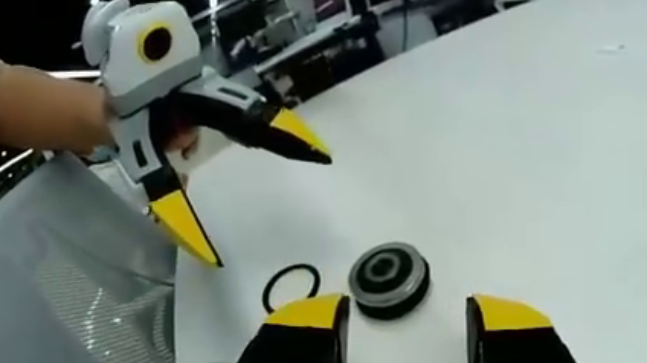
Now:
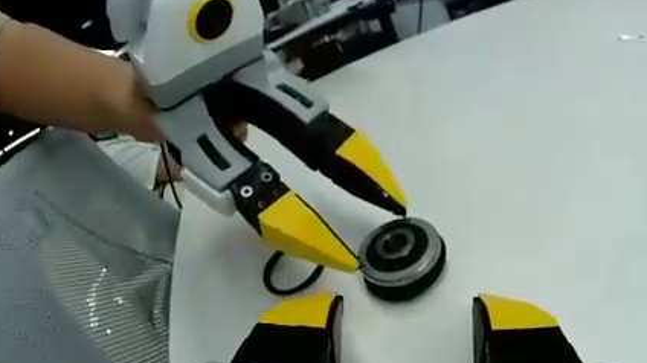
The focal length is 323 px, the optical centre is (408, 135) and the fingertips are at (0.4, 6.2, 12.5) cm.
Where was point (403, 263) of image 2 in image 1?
[391, 284]
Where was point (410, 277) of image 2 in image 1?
[398, 297]
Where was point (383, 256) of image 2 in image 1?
[372, 279]
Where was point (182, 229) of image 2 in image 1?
[181, 252]
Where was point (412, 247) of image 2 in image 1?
[398, 270]
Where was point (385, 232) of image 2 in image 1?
[372, 257]
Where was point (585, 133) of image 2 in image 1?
[568, 148]
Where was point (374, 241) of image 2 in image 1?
[363, 265]
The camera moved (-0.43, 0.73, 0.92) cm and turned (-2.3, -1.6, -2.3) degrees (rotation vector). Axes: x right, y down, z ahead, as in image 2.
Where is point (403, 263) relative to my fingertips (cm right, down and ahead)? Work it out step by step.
Match in image 1: (391, 284)
Lens distortion: small
With the camera's turn undone = (391, 284) rotated by (2.3, 1.6, 2.3) degrees = (395, 268)
Shift in x = 395 - 403 = -8 px, too small to triangulate
Depth: about 13.8 cm
Right of the camera: about -0.2 cm
Down from the camera: about 5.8 cm
Offset = (right, down, depth) - fingertips = (-0.2, 5.8, 13.8) - (0.4, 6.2, 12.5) = (-0.6, -0.4, 1.3) cm
Would closing now pinch that exact spot? maybe
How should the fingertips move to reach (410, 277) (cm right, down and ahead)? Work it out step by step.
Match in image 1: (398, 297)
Lens distortion: too large to triangulate
Depth: about 13.3 cm
Right of the camera: about 0.1 cm
Down from the camera: about 6.3 cm
Offset = (right, down, depth) - fingertips = (0.1, 6.3, 13.3) - (0.4, 6.2, 12.5) = (-0.3, 0.1, 0.8) cm
Would closing now pinch that exact spot? maybe
